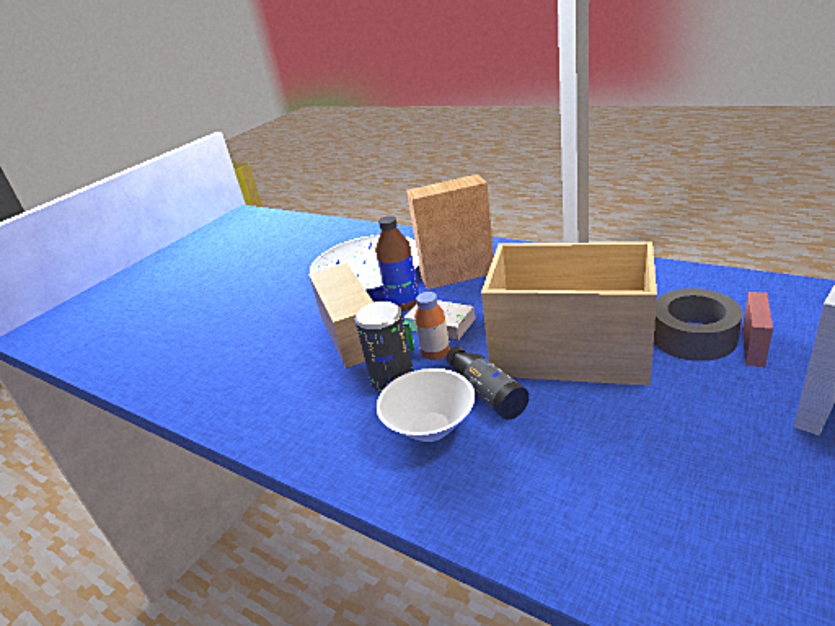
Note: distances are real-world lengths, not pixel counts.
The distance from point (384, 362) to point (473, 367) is 125 mm.
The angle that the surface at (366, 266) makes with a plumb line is 90 degrees.
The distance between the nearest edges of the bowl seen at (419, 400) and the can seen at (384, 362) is 25 mm.
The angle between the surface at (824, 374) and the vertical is 0 degrees.
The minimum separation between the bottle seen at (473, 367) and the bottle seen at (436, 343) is 35 mm.
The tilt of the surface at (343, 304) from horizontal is 0 degrees.
